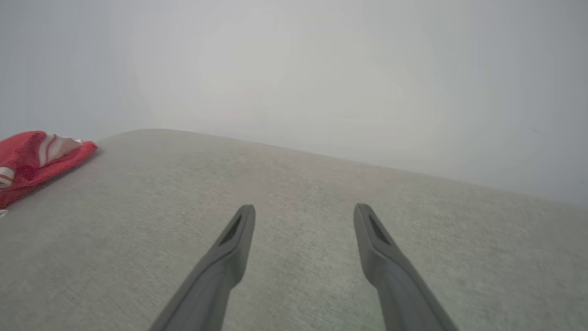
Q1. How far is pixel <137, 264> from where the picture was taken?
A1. 19.1 cm

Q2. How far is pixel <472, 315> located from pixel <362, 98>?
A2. 34.8 cm

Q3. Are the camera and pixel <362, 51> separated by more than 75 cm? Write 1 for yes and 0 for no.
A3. 0

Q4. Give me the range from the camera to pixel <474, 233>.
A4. 19.4 cm

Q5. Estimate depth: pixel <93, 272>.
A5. 18.8 cm

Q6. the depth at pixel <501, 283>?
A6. 15.4 cm

